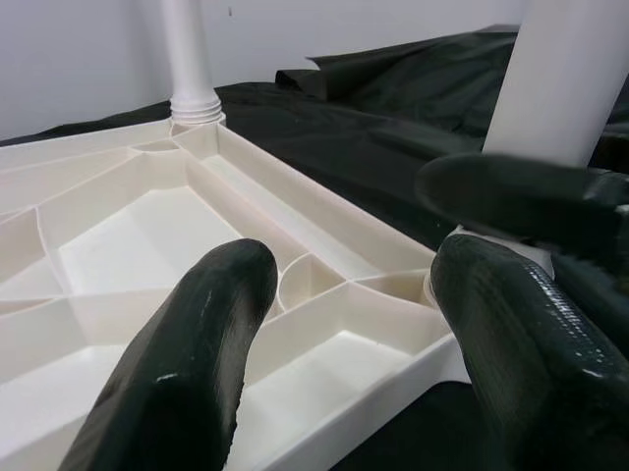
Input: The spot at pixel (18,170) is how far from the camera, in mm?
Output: 262 millimeters
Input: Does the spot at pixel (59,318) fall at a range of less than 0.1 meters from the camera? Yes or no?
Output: no
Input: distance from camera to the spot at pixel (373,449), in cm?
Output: 16.1 centimeters
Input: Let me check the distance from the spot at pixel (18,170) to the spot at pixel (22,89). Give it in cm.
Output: 20.9 centimeters
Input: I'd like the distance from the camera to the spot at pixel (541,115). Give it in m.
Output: 0.137 meters
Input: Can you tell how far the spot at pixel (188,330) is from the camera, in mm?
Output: 61 millimeters
